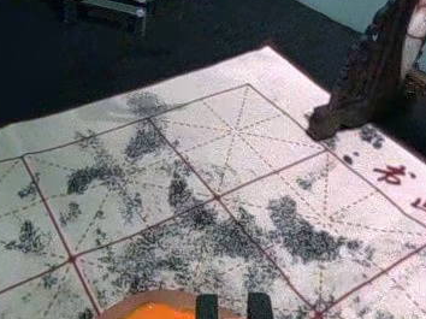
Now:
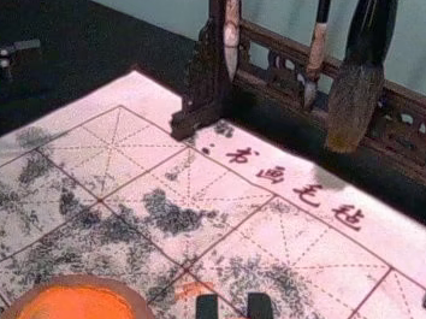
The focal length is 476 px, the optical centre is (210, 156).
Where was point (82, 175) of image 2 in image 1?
[198, 160]
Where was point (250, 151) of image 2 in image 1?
[404, 170]
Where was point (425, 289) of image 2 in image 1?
out of view
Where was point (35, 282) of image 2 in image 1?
[131, 286]
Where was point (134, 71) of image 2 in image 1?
[267, 47]
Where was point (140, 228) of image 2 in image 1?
[263, 243]
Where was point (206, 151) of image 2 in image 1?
[348, 160]
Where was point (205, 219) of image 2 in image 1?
[344, 250]
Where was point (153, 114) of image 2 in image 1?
[286, 102]
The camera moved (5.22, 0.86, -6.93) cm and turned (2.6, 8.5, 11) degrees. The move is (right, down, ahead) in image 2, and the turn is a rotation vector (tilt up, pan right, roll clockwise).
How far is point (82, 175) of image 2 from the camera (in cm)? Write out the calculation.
Match in image 1: (198, 160)
Lens distortion: small
Without the rotation = (198, 160) rotated by (-2.6, -8.5, -11) degrees = (130, 191)
Shift in x = 130 − 82 = 48 px
Pixels from centre = 130 − 210 = -80 px
Depth = (focal length × move right − pixels from centre × move ahead) / shift = (476 × 5.22 − (-80) × (-6.93)) / 48 = (2484.72 − 554.4) / 48 = 1930.32 / 48 = 40.2 cm
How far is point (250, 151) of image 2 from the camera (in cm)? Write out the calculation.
Match in image 1: (404, 170)
Lens distortion: small
Without the rotation = (404, 170) rotated by (-2.6, -8.5, -11) degrees = (327, 161)
Shift in x = 327 − 250 = 77 px
Pixels from centre = 327 − 210 = 117 px
Depth = (focal length × move right − pixels from centre × move ahead) / shift = (476 × 5.22 − 117 × (-6.93)) / 77 = (2484.72 − (-810.81)) / 77 = 3295.53 / 77 = 42.8 cm
